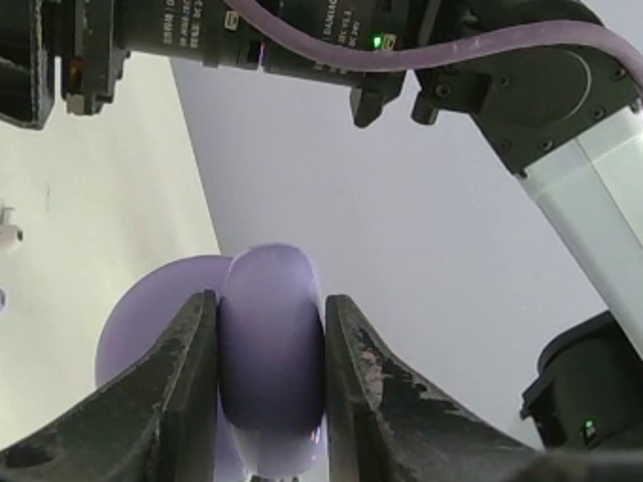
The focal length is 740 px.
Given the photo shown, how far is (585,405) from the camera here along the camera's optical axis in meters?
0.417

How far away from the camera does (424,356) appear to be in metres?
0.862

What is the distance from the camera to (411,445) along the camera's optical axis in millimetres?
77

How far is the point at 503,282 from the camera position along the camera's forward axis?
2.758ft

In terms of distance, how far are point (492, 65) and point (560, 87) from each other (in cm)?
3.0

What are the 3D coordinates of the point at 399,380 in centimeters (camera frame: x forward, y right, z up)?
(9.9, 1.0, -1.8)

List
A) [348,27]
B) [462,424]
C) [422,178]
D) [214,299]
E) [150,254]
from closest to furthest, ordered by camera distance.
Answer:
[462,424], [214,299], [348,27], [150,254], [422,178]

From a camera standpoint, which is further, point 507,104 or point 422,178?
point 422,178

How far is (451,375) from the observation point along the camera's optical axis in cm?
86.5

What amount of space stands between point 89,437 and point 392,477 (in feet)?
0.106

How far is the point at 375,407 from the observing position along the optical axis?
0.091 metres

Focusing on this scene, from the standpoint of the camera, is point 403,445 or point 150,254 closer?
point 403,445

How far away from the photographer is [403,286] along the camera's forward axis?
84.9 centimetres

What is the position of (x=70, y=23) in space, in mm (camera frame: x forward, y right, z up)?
(256, -90, 78)

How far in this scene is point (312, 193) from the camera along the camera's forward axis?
83.6cm

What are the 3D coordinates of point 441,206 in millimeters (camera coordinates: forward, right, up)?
(830, 133, 38)

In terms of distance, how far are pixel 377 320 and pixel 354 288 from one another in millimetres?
46

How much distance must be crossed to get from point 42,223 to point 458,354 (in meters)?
0.571

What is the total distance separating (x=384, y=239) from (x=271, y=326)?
71.0cm

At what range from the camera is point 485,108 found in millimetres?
279

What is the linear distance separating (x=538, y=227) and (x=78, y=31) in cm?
66.0

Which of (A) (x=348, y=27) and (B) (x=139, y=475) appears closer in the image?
(B) (x=139, y=475)

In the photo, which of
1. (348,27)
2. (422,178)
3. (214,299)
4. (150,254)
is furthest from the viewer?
(422,178)
